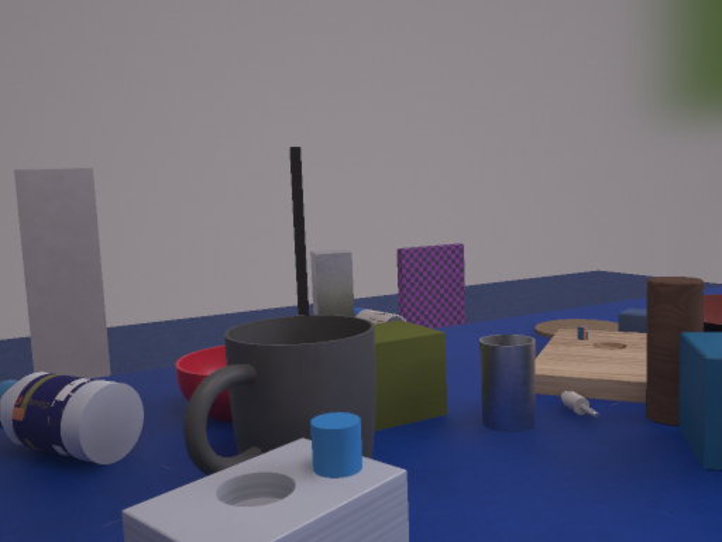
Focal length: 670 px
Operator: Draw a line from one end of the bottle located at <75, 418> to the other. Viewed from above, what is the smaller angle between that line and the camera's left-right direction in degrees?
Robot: 29°.
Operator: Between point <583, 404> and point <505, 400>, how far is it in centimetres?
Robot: 6.0 cm.
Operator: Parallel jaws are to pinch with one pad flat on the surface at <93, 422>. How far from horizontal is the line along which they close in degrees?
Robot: 0°.
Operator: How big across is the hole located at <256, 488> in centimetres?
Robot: 3.0 cm.
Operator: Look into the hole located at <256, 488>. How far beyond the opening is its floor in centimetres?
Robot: 1.1 cm.
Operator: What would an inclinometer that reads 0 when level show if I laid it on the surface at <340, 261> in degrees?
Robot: 90°.
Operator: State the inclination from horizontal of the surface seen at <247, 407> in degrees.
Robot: 87°.
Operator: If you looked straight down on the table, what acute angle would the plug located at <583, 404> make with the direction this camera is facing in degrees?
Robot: 9°.
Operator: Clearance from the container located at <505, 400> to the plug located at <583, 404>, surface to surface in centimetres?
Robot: 2.9 cm.
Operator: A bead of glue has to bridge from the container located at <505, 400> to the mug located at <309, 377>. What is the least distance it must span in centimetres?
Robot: 7.6 cm.
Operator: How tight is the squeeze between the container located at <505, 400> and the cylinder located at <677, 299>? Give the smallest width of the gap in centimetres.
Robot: 6.9 cm.
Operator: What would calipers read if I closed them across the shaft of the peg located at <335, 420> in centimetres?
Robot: 2.0 cm.
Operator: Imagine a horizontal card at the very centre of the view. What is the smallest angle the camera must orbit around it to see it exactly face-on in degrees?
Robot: 83°.
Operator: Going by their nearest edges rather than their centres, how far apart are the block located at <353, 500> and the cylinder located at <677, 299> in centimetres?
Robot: 21.2 cm.
